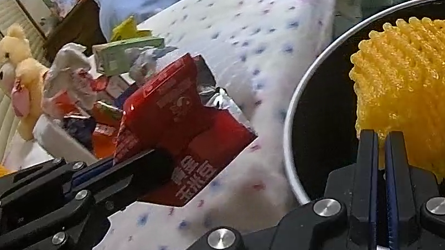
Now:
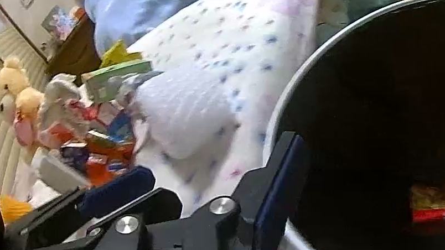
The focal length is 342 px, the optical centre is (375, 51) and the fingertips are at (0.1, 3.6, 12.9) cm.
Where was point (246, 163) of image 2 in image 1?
[265, 138]
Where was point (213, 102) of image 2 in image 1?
[235, 78]
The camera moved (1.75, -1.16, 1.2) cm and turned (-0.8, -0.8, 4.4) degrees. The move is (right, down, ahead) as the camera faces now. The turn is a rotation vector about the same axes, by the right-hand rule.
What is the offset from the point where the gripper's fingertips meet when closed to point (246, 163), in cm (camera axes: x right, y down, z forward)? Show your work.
In image 1: (265, 138)
Lens distortion: too large to triangulate
Depth ≈ 18.6 cm
Right of the camera ≈ -7.8 cm
Down from the camera ≈ 6.7 cm
Offset = (right, down, depth) - fingertips = (-7.8, 6.7, 18.6) - (0.1, 3.6, 12.9) = (-7.9, 3.1, 5.7) cm
Between the fingers? no
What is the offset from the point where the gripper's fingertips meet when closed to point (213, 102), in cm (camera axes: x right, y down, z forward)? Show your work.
In image 1: (235, 78)
Lens distortion: too large to triangulate
Depth ≈ 21.8 cm
Right of the camera ≈ -11.4 cm
Down from the camera ≈ 3.5 cm
Offset = (right, down, depth) - fingertips = (-11.4, 3.5, 21.8) - (0.1, 3.6, 12.9) = (-11.5, -0.1, 8.9) cm
Between the fingers? no
